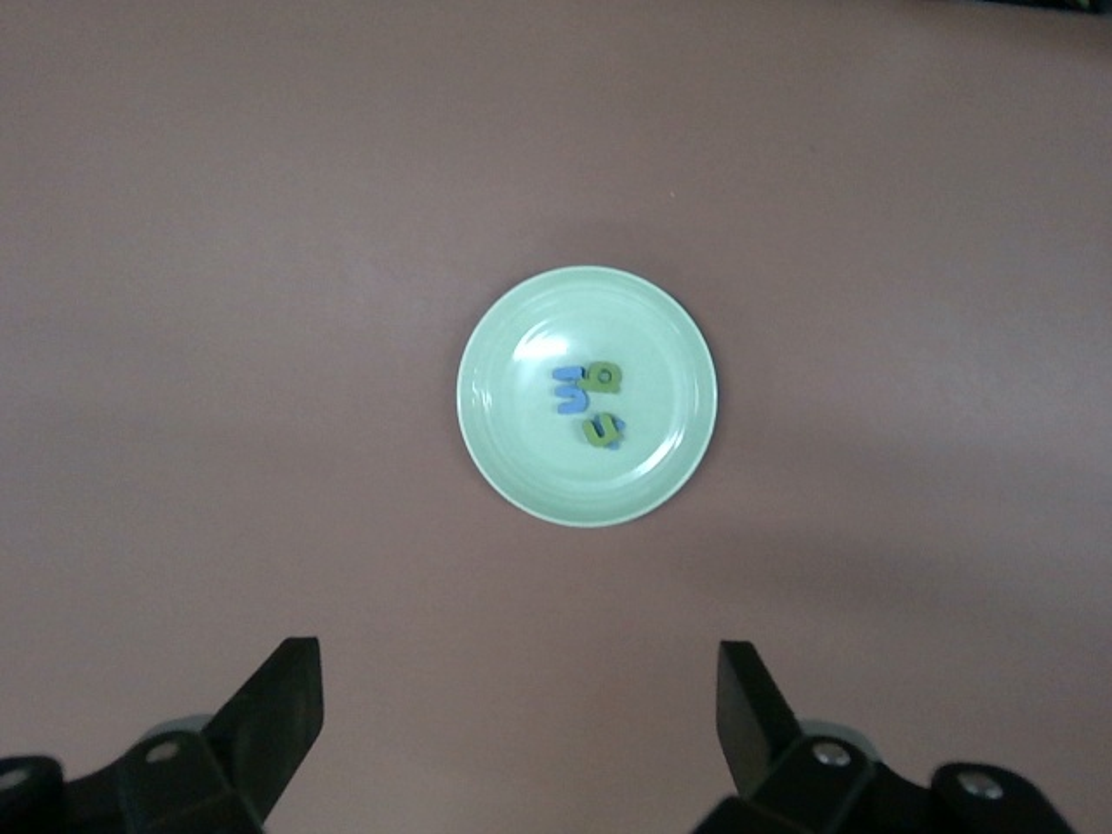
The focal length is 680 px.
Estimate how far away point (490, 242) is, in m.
0.540
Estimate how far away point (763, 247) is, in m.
0.522
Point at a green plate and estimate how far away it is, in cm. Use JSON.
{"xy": [596, 452], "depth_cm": 54.4}
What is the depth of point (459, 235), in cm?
54.1
